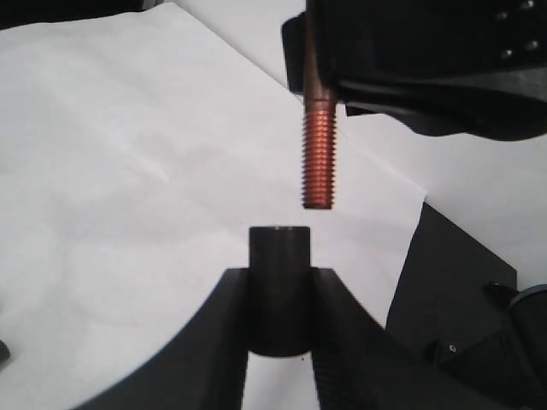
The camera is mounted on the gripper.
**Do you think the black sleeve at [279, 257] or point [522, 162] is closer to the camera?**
That would be the black sleeve at [279, 257].

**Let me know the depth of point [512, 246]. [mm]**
654 mm from the camera.

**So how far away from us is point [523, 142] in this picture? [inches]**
22.8 in or so.

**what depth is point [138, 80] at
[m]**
Roughly 0.563 m.

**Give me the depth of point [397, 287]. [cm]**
The camera is 52.1 cm from point [397, 287].

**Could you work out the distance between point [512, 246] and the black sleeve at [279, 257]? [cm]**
Around 65.9 cm, point to point.

